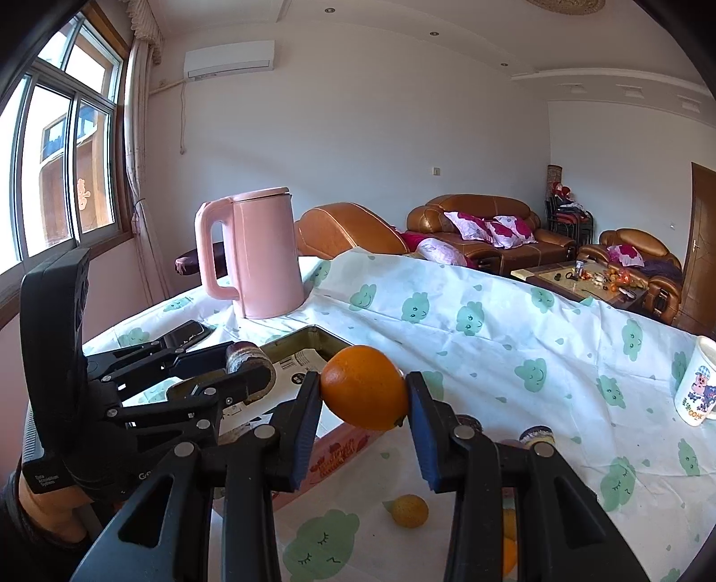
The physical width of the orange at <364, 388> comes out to 3.8 cm.
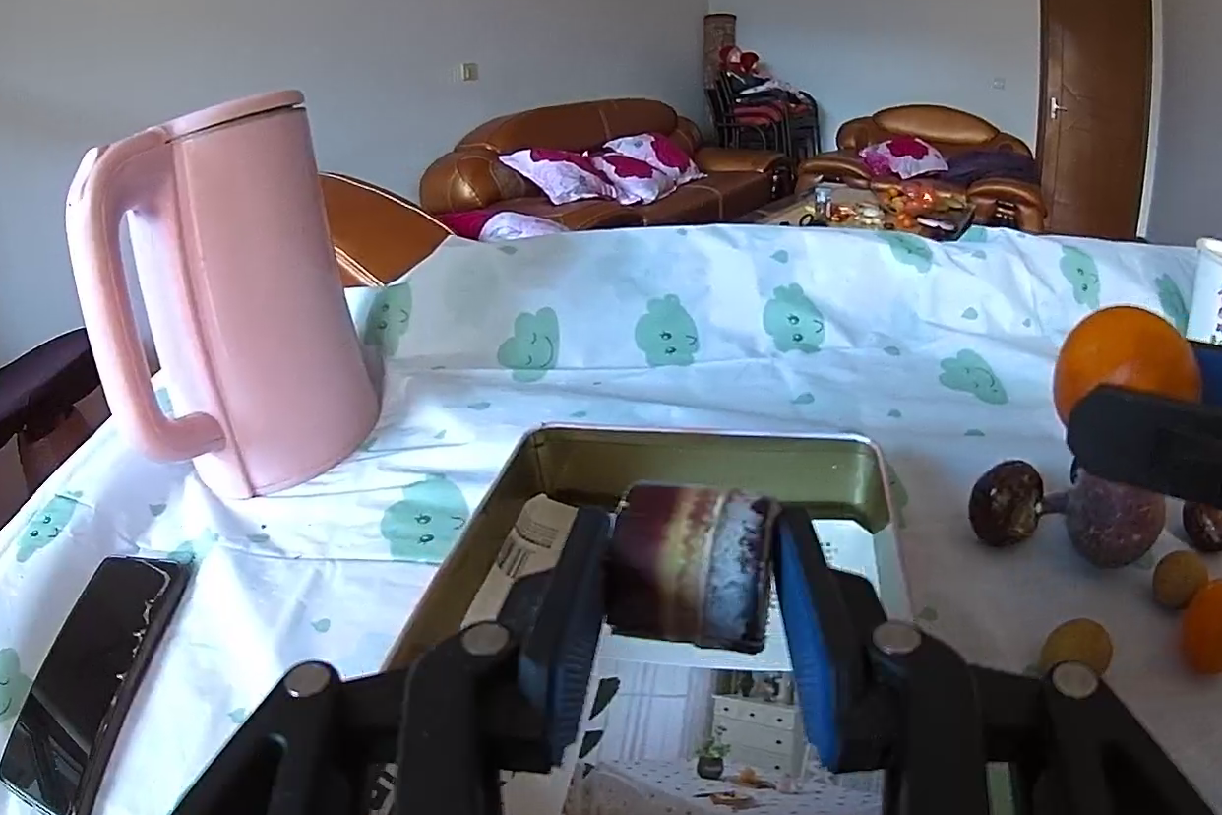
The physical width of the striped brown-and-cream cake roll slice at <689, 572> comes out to 3.0 cm.
